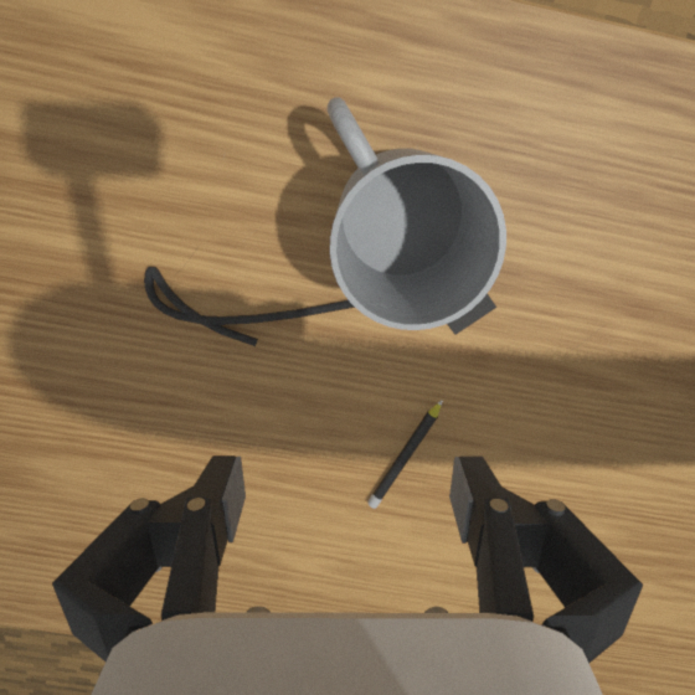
Question: What's the distance from my viewpoint to the mug at column 412, row 233? In cm, please. Just the number.
Answer: 30.8

Question: What is the distance between the pen at column 405, row 456 and point column 118, row 303, measured point to point? In cm, please. Just the number.
Answer: 25.0

Question: Does point column 636, row 98 appear closer to the camera than the pen at column 405, row 456 in this picture?
Answer: Yes

Question: What's the distance from my viewpoint to point column 118, row 303? In cm, please. Just the number.
Answer: 33.8

Question: In this image, which is closer: point column 669, row 624 or point column 288, row 123?
Answer: point column 288, row 123

Question: Tell me which of point column 13, row 653 and point column 500, row 145 sits nearer to the lens.
Answer: point column 500, row 145

